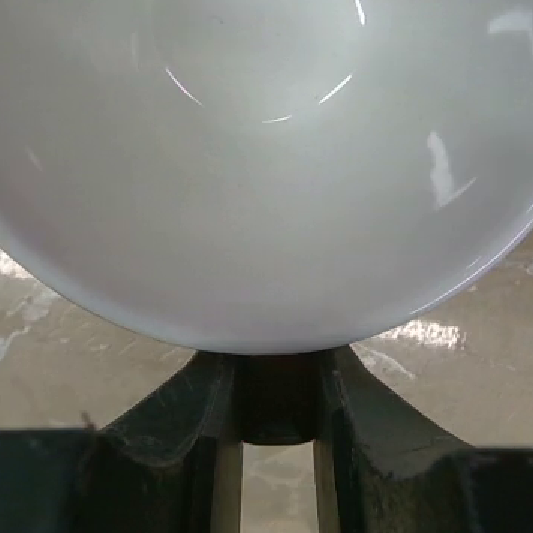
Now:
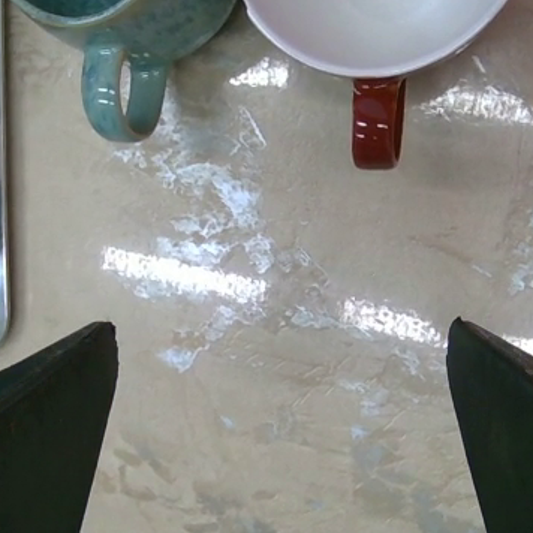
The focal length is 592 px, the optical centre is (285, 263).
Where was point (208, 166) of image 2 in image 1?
hidden
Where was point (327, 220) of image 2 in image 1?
hidden
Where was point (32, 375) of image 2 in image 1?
on the gripper
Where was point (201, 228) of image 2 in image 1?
hidden
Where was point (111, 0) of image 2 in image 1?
out of view
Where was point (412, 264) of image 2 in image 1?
hidden
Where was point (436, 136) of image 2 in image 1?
hidden
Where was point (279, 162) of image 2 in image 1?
hidden
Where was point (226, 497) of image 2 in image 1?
hidden
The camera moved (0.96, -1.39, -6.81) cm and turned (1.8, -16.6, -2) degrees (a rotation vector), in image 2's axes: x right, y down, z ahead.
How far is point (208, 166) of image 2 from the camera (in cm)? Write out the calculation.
In image 1: hidden, so can't triangulate
Estimated depth ≈ 32.0 cm
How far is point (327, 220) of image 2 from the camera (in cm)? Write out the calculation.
In image 1: hidden, so can't triangulate
Estimated depth ≈ 31.0 cm
